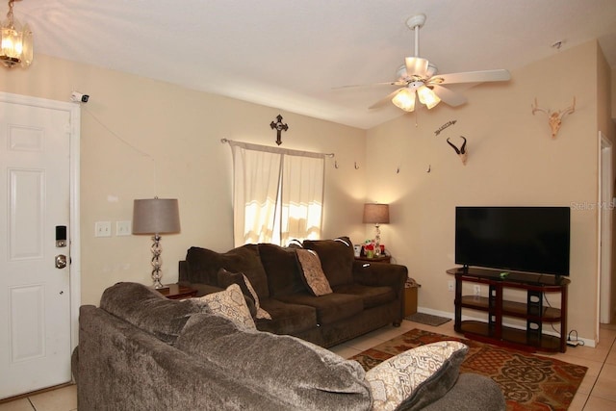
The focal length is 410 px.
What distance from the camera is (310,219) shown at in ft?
16.7

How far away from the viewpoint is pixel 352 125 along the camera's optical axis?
573cm

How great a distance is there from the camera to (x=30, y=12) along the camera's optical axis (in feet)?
8.18

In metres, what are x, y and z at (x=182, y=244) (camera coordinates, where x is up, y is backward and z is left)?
(-0.37, -3.80, 1.18)

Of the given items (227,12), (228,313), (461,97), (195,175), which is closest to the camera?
(228,313)

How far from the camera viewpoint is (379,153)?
580 cm

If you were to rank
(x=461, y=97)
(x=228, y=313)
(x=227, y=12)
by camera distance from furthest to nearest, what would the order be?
1. (x=461, y=97)
2. (x=227, y=12)
3. (x=228, y=313)

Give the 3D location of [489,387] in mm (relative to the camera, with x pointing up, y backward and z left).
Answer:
(-665, -1480, -663)

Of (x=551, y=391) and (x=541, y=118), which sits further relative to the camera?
(x=541, y=118)

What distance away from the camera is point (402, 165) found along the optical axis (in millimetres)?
5508

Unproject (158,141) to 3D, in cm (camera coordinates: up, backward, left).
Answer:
(57, -362, 134)

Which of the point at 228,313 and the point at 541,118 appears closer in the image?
the point at 228,313

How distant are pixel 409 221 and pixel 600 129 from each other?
2.29 metres

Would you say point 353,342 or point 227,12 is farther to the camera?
point 353,342

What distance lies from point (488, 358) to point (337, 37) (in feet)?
10.2

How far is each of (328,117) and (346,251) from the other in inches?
69.5

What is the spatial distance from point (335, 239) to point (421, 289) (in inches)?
51.5

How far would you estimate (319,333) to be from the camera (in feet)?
11.6

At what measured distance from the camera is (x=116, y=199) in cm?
336

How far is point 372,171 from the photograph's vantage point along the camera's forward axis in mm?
5902

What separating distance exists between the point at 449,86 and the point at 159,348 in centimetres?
418

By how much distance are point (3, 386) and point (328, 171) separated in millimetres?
3908

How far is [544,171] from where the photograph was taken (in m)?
4.33
